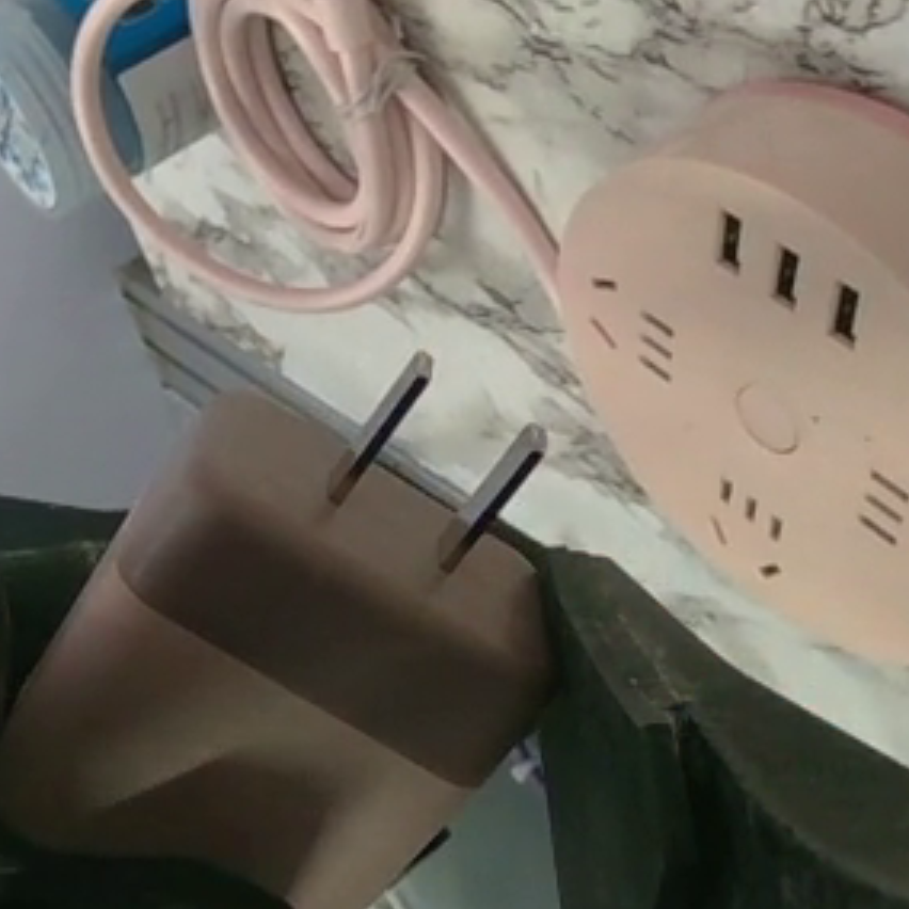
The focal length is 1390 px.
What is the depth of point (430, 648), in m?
0.125
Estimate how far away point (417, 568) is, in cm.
12.8
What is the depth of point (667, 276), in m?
0.254
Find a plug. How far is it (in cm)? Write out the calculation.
Location: (283, 692)
Edges: (122, 532), (494, 770)
Size in pixels = sqrt((494 - 122)^2 + (770 - 532)^2) = 442 px
Actual size: about 4.1 cm
Distance from the camera = focal length * actual size / size in pixels = 1390 * 4.1 / 442 = 12.9 cm
